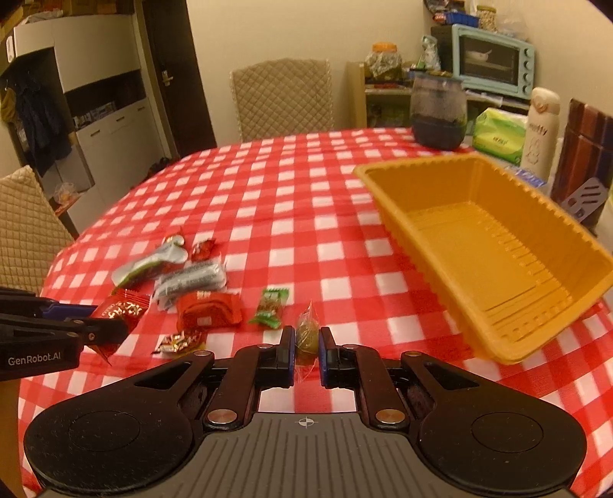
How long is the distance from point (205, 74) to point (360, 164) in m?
1.200

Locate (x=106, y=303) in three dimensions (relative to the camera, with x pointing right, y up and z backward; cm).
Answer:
(-15.1, -2.9, -17.8)

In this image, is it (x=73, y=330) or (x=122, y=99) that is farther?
(x=122, y=99)

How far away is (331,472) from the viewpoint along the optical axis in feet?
0.134

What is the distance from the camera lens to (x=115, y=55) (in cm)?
169.2

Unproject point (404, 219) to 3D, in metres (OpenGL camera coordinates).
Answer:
(0.085, 0.039, -0.237)

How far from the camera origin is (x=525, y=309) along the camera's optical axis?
0.218 metres

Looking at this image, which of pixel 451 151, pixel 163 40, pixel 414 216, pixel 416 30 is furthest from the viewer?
pixel 163 40

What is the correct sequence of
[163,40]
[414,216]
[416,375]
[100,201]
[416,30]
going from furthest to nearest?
[163,40]
[100,201]
[416,30]
[414,216]
[416,375]

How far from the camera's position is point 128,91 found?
211.2 centimetres

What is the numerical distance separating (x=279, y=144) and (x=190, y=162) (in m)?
0.218

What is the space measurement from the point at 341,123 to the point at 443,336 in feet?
4.376

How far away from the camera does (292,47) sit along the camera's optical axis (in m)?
1.071

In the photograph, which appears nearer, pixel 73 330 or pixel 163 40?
pixel 73 330

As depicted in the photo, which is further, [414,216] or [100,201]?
[100,201]

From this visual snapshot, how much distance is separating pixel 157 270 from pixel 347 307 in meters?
0.229

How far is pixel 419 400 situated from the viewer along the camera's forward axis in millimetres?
68

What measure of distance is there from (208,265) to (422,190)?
27.6 cm

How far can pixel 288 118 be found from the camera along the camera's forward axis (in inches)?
43.91

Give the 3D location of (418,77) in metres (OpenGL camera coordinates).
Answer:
(0.229, 0.381, -0.458)

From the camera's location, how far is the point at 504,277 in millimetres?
253

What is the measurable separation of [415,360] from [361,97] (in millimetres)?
1127

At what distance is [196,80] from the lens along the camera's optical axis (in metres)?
2.389
